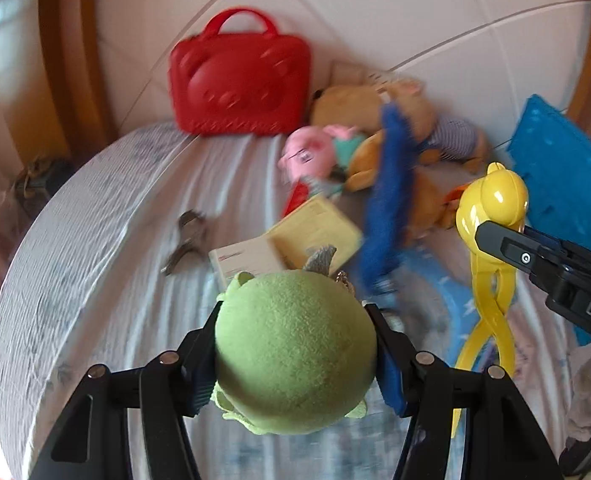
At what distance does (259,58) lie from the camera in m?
0.387

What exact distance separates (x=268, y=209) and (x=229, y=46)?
0.322 metres

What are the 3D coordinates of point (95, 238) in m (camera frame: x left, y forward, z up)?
(0.324, 0.329, 0.002)

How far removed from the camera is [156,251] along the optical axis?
1.084ft

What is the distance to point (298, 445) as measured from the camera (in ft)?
0.660

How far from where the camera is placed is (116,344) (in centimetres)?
23.9

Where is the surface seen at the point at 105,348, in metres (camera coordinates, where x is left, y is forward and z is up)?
(0.232, 0.232, -0.132)

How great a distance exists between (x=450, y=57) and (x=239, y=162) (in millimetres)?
610

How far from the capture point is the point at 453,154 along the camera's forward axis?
1.778ft

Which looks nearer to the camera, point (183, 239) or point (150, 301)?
point (150, 301)

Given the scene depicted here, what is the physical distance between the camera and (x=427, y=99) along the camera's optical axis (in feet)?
1.849

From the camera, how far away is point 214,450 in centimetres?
18.8

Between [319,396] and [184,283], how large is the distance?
0.912 ft

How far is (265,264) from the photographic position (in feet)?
0.979

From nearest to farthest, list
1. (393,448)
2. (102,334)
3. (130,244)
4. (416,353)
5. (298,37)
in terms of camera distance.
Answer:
(416,353) < (393,448) < (102,334) < (130,244) < (298,37)

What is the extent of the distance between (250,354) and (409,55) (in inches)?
27.74

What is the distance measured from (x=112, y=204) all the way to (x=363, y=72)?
62.2 cm

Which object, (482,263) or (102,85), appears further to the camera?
(102,85)

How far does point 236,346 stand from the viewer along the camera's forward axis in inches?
3.03

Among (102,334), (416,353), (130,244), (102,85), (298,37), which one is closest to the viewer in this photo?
(416,353)

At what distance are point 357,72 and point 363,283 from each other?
0.518 metres

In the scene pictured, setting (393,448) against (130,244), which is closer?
(393,448)

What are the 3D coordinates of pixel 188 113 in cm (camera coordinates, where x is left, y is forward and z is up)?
(22.1, 45.9, 26.2)
